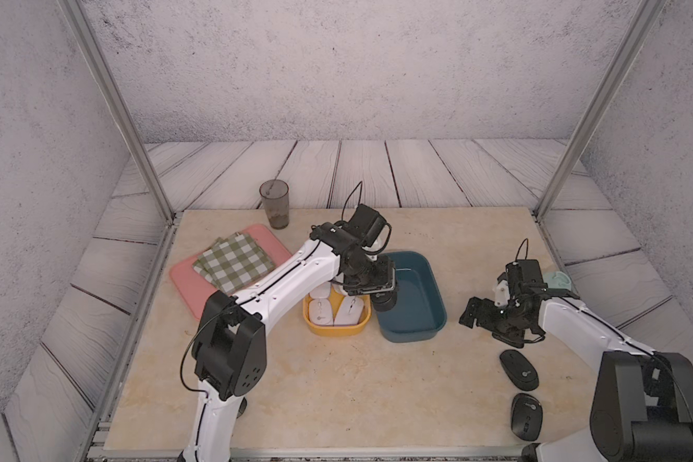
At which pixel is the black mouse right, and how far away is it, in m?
(526, 411), 0.824 m
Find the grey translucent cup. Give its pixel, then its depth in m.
(275, 193), 1.180 m
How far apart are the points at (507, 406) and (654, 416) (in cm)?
42.3
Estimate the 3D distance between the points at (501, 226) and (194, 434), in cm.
101.5
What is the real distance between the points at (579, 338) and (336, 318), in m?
0.55
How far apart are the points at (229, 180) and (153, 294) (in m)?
0.39
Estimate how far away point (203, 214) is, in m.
1.26
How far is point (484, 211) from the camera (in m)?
1.25
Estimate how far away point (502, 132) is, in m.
1.07
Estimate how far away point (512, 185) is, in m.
1.20
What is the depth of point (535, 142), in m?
1.09
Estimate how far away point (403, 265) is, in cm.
103.2
